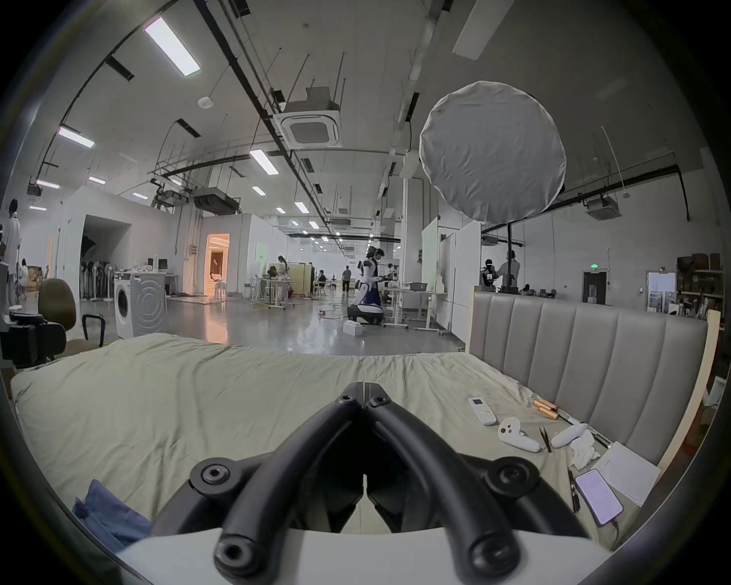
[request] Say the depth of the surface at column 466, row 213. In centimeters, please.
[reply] It's roughly 120.2 centimeters from the lens.
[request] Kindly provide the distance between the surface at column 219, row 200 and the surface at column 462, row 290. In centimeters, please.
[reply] Somewhere around 721.7 centimeters.
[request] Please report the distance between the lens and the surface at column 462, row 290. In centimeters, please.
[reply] 307.1 centimeters from the camera.
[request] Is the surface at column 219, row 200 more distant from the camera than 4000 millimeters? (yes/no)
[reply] yes
